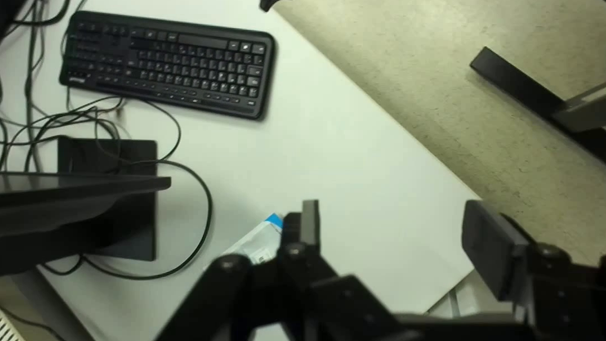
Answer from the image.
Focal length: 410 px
Input: Tell me the distance from the viewpoint to the surface at x=486, y=164. A rough figure will do. Don't use digits.
Output: Fifty-six inches.
Input: What's the distance to the surface at x=24, y=142 from the camera position? A rough figure will do. Don't use digits.
Output: Forty-one inches.
Input: what is the distance from camera to the surface at x=603, y=157 minus the distance to the surface at x=470, y=298
A rough figure will do. Don't use digits.
Output: Twenty-two inches.
